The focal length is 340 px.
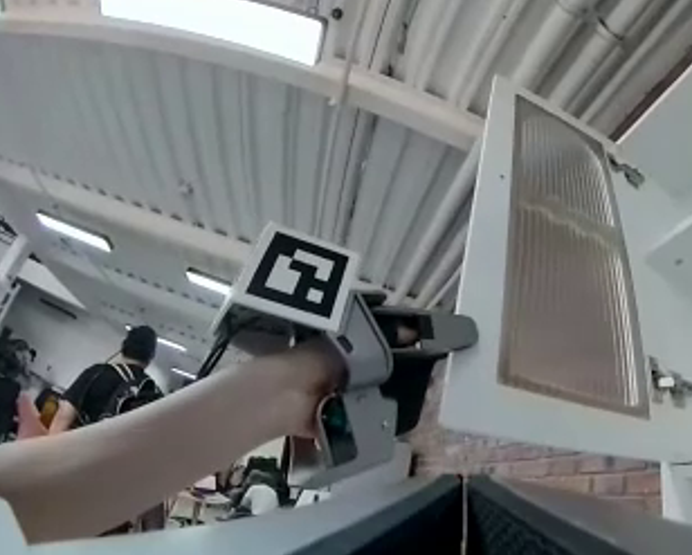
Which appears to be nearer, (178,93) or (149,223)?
(178,93)

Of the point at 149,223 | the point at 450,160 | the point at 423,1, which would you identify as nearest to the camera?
the point at 423,1

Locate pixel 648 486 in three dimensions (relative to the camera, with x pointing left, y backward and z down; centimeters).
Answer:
(-61.6, -44.6, 45.6)

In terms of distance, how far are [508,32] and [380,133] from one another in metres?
0.92

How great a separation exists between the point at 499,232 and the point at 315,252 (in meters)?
0.22

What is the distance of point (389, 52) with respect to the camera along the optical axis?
1.56m

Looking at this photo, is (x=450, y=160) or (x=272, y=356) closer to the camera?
(x=272, y=356)

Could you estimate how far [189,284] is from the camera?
4379 mm

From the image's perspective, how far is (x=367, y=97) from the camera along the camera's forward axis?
161.5 centimetres

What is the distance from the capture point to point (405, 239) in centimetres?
266.7

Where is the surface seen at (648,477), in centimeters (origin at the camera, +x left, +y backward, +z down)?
(-62.4, -45.8, 44.0)

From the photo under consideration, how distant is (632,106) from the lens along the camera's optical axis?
93.9 centimetres

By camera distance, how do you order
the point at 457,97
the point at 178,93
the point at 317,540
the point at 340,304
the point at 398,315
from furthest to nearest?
the point at 178,93, the point at 457,97, the point at 398,315, the point at 340,304, the point at 317,540

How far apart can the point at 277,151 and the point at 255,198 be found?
24.33 inches

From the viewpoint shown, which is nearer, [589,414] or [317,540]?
[317,540]

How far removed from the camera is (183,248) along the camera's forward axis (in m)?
3.64

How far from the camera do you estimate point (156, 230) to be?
3520 millimetres

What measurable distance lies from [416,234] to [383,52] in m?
1.35

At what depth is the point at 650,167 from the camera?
1.726ft

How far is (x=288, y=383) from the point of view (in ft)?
0.70

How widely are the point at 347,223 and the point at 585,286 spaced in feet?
8.12

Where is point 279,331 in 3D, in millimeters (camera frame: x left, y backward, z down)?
(44, -230, 35)

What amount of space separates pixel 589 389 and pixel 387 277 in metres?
2.93
